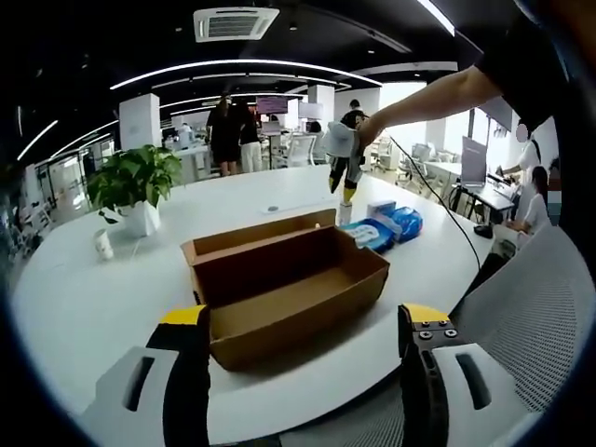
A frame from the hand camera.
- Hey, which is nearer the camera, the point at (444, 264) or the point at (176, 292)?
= point at (176, 292)
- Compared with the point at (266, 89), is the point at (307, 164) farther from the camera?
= Nope.
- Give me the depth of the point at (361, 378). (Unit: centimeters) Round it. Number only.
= 20
